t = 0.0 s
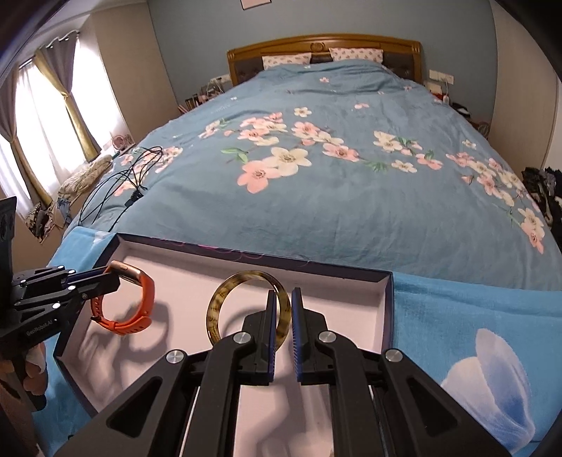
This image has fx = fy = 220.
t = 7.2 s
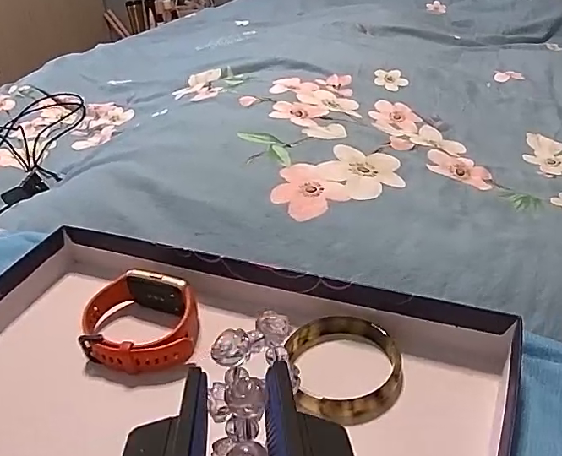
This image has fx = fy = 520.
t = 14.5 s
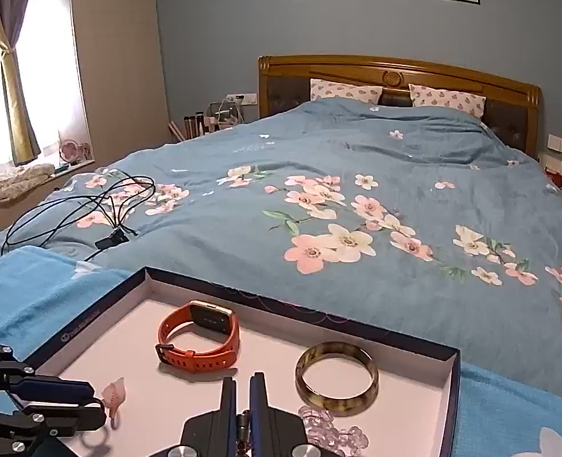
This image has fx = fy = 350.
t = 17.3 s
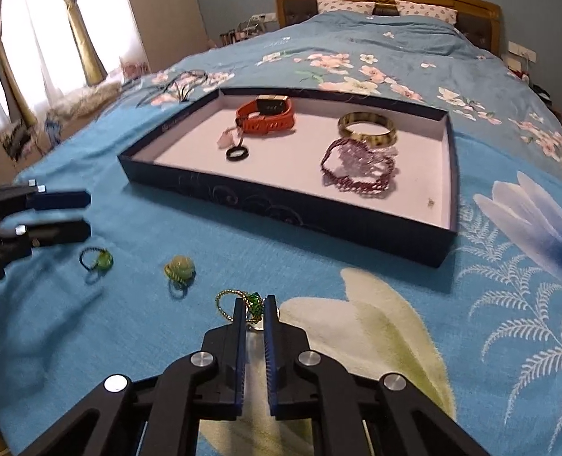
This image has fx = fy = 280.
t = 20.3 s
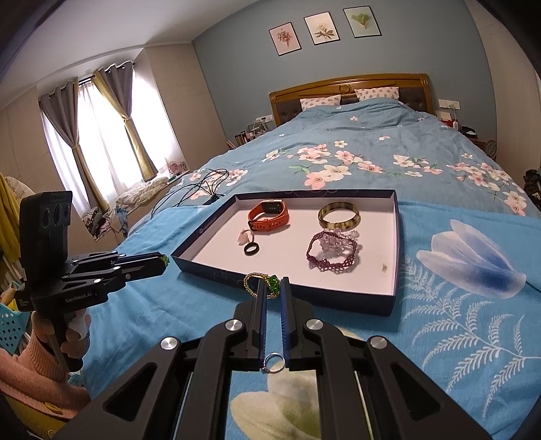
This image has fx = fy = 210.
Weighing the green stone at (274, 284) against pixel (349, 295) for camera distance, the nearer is the green stone at (274, 284).
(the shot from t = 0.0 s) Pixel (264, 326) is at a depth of 8.3 cm.
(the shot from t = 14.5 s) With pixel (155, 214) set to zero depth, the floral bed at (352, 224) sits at -20.9 cm.
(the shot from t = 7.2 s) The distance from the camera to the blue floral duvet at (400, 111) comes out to 74.9 cm.
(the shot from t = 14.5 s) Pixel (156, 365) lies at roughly 25.1 cm from the camera.
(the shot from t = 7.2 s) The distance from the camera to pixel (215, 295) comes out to 30.5 cm.
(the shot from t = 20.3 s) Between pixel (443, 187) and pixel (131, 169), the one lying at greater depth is pixel (131, 169).
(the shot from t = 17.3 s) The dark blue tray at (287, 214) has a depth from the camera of 18.3 cm.
